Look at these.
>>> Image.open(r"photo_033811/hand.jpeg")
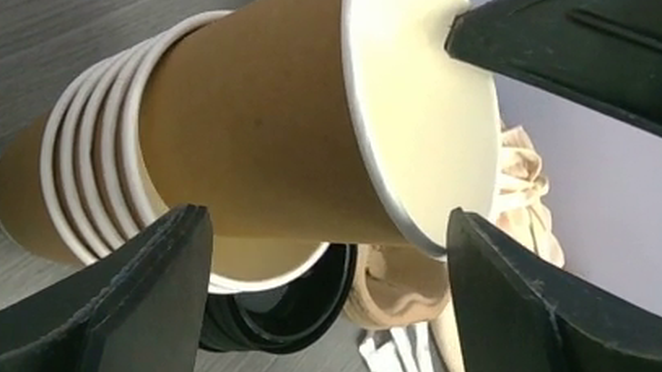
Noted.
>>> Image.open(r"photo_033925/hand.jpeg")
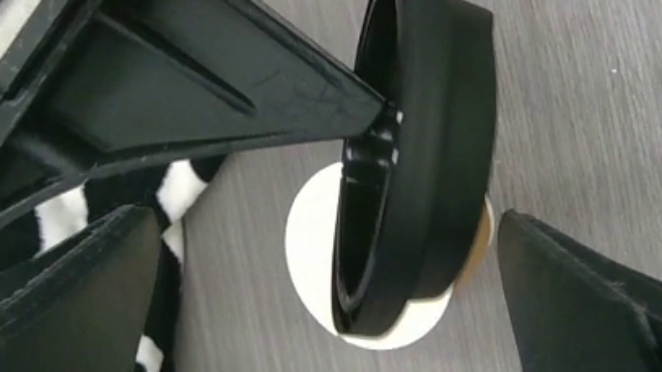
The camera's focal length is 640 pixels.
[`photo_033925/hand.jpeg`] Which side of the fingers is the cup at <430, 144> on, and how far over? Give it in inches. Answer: 0.7 inches to the right, more or less.
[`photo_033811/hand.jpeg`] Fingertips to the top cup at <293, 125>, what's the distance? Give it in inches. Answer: Estimated at 1.0 inches.
